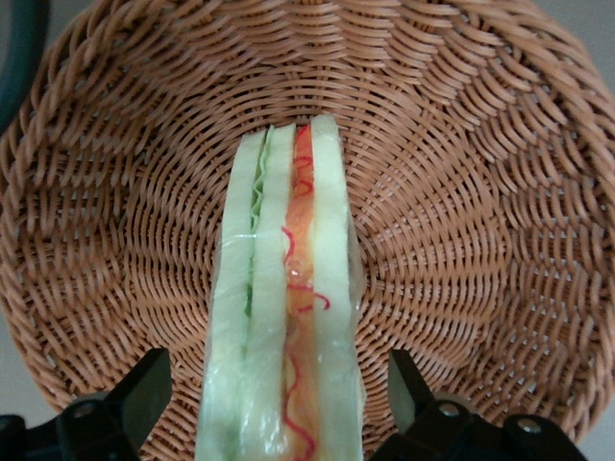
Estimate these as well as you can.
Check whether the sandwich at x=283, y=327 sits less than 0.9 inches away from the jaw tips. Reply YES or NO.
NO
